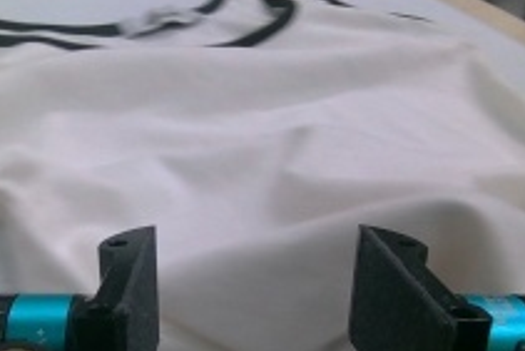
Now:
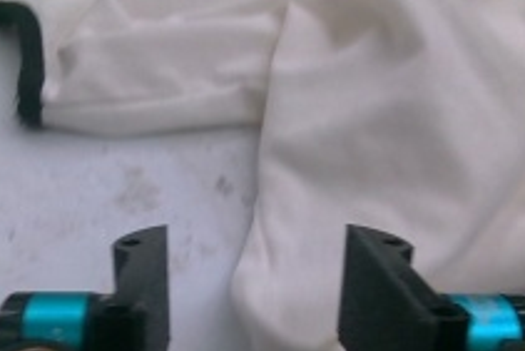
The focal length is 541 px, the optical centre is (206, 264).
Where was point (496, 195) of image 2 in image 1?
hidden
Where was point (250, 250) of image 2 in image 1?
hidden
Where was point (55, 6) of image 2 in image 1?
out of view
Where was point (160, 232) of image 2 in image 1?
on the gripper
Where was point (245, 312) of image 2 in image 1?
out of view
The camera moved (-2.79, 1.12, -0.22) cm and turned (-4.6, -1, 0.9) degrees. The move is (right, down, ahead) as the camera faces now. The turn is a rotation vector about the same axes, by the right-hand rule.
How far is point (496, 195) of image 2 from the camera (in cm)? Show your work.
In image 1: hidden, so can't triangulate
Depth by eye ≈ 18.6 cm
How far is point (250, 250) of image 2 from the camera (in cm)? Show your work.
In image 1: hidden, so can't triangulate
Depth by eye ≈ 17.0 cm
